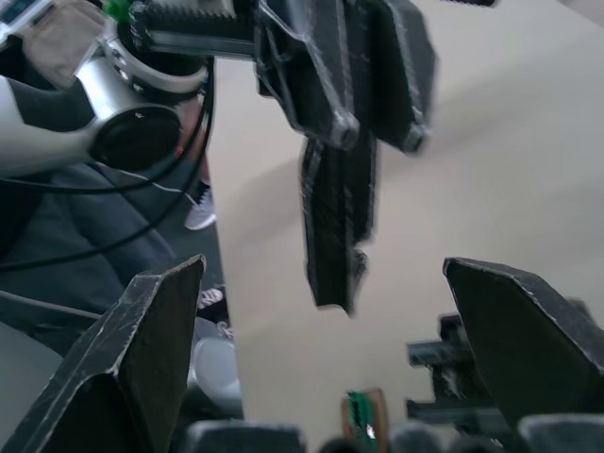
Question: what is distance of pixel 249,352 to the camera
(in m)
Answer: Somewhere near 0.295 metres.

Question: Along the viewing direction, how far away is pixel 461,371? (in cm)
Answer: It's about 17.5 centimetres away.

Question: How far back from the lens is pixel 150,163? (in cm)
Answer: Approximately 28.8 centimetres.

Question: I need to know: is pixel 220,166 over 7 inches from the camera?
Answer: yes

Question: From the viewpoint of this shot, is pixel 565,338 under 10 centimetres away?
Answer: yes

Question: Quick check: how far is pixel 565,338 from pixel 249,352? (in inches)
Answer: Close to 10.3 inches.

